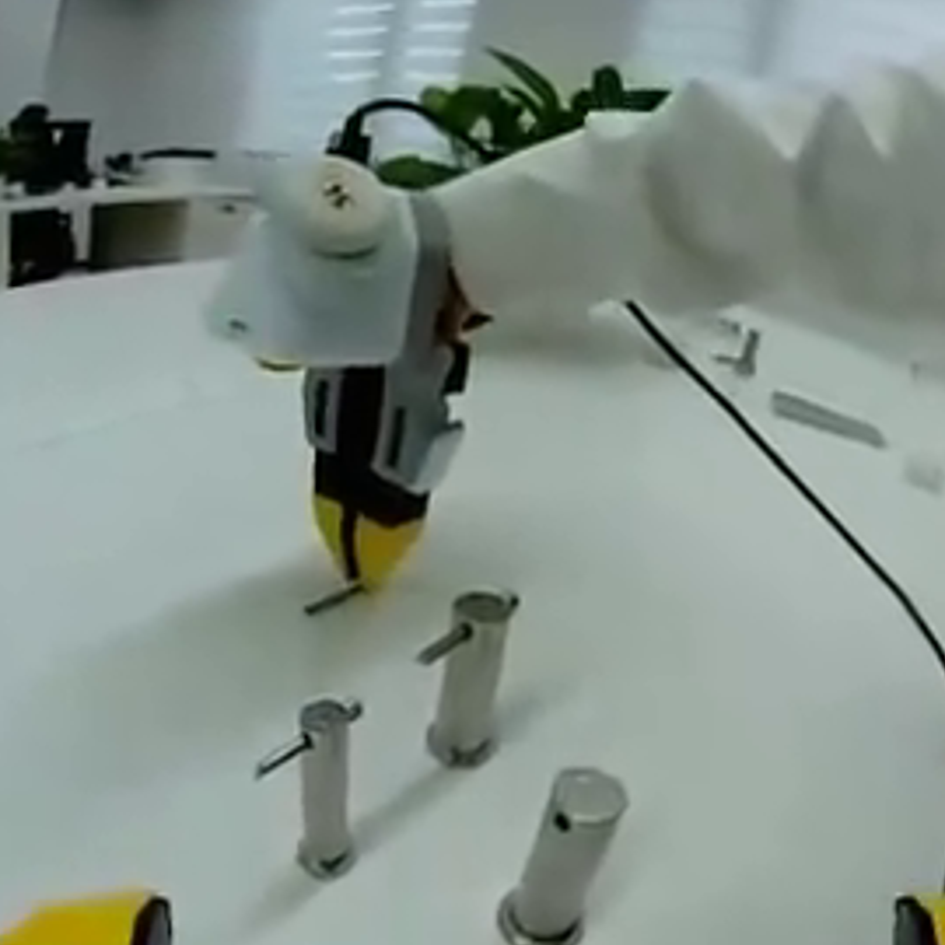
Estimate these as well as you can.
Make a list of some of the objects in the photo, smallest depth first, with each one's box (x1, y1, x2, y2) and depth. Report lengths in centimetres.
- metal cylinder: [420, 592, 518, 766], 26.5 cm
- green potted plant: [336, 49, 668, 189], 78.0 cm

